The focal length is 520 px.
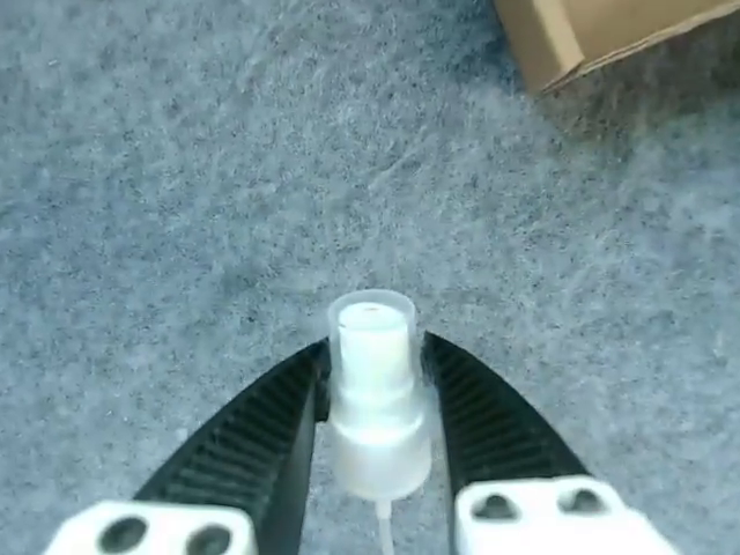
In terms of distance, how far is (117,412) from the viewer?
0.198m

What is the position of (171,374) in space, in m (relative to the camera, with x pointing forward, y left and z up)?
(0.193, 0.073, -0.036)

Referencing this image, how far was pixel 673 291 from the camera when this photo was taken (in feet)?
0.555

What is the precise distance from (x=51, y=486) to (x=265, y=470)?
0.560ft

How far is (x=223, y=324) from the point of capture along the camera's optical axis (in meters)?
0.186

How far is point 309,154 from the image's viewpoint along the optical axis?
17.1 centimetres

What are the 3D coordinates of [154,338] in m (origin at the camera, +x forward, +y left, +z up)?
(0.190, 0.078, -0.022)

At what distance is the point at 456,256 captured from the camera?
0.570 ft

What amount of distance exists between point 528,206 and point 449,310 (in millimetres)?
43

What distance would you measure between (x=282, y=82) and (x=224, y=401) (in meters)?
0.114

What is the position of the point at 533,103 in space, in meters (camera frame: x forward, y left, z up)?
(0.161, -0.051, 0.053)

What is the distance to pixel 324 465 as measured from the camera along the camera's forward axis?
0.195m

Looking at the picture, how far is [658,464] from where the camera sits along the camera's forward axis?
182 millimetres

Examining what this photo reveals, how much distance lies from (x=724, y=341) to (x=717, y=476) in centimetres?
5.0

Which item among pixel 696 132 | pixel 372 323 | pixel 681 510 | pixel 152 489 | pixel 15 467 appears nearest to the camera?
pixel 152 489

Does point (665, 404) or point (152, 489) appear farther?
point (665, 404)

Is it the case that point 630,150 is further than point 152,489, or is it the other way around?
point 630,150

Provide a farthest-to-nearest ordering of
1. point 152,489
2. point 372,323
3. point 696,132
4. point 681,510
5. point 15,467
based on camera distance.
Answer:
point 15,467 > point 681,510 > point 696,132 > point 372,323 > point 152,489

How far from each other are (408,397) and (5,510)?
0.195 metres

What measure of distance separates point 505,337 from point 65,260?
0.157 m

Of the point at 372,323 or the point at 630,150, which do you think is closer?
the point at 372,323

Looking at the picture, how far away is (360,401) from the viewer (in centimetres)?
12.1

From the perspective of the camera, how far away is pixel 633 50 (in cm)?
12.1
